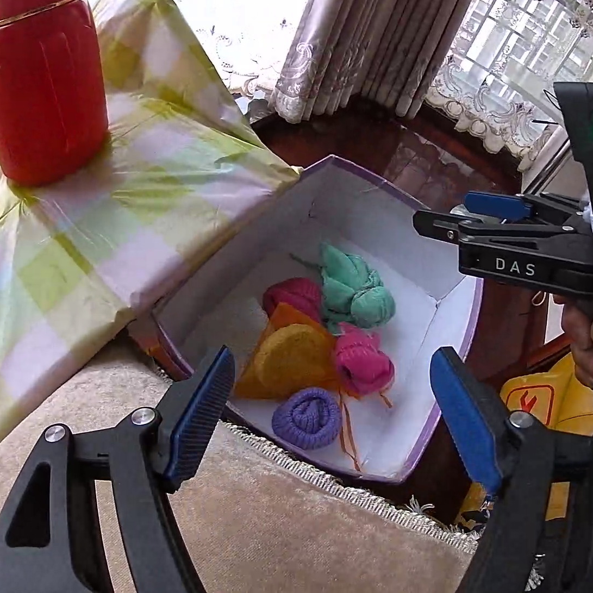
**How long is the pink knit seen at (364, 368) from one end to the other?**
8.3 cm

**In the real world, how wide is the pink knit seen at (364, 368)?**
4.7 cm

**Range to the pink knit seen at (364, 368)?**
32.5 cm

